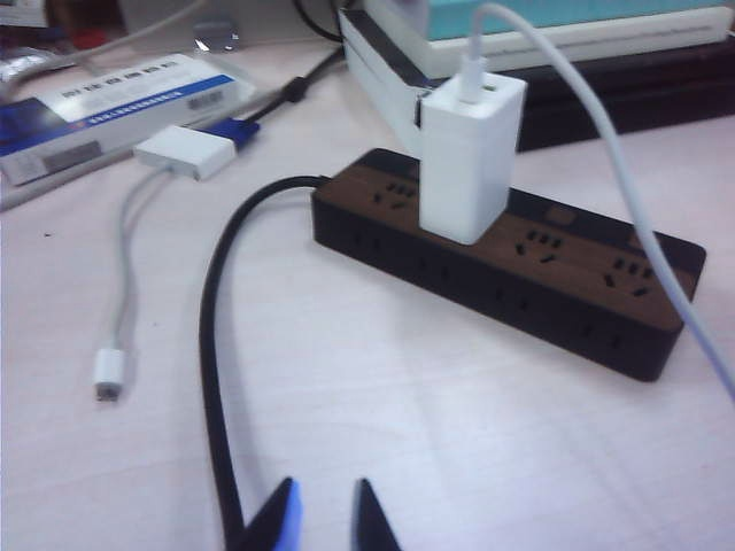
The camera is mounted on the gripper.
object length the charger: 8.4 centimeters
